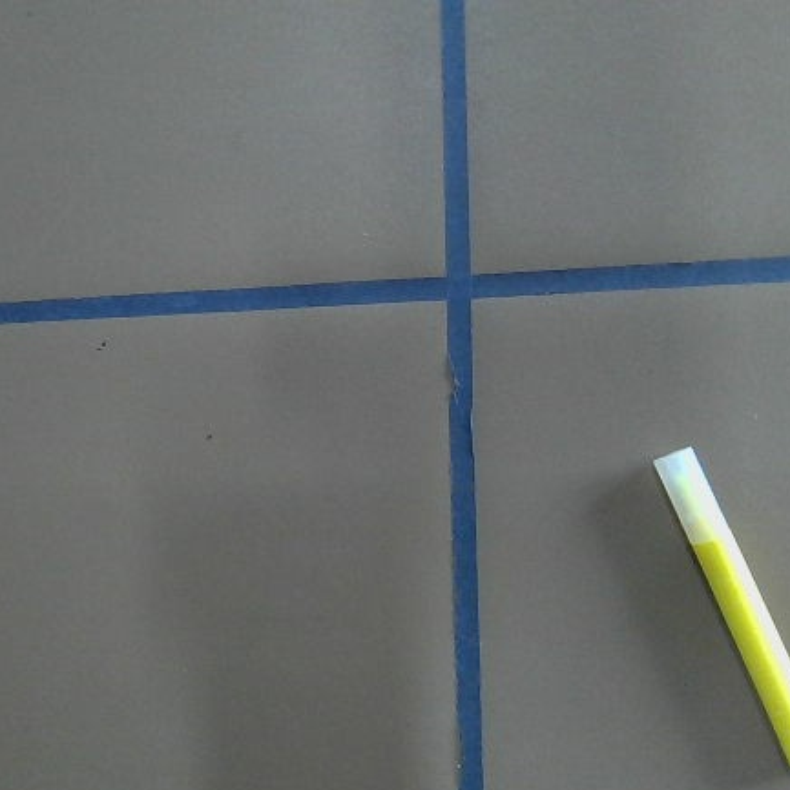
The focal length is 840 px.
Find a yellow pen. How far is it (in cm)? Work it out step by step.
Pixel: (745, 617)
Endpoints: (726, 626), (767, 607)
Apparent size = sqrt((767 - 726)**2 + (626 - 607)**2) = 45 px
Real size ~ 1.7 cm
Depth = focal length * real size / apparent size = 840 * 1.7 / 45 = 31.7 cm
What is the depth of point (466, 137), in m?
0.36
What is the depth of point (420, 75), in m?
0.36
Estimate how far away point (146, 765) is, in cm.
36.5
